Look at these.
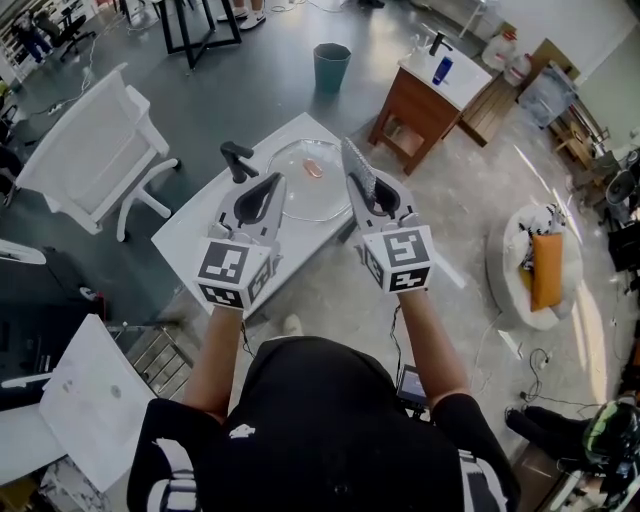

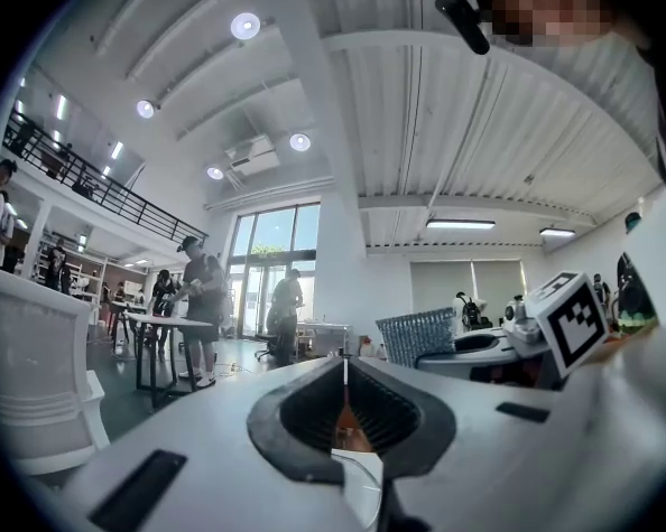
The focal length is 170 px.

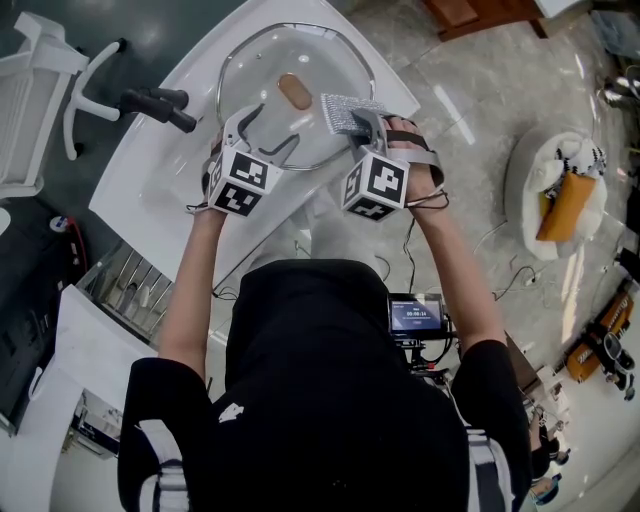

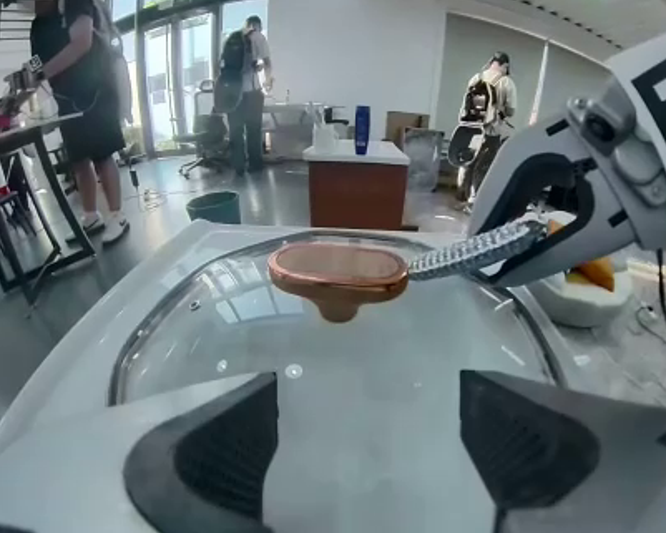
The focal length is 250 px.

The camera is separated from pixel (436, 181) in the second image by 1.9m.
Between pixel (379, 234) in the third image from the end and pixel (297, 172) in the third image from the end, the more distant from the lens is pixel (297, 172) in the third image from the end.
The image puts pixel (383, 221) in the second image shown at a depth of 3.0m.
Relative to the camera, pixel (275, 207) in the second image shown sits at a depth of 5.5m.
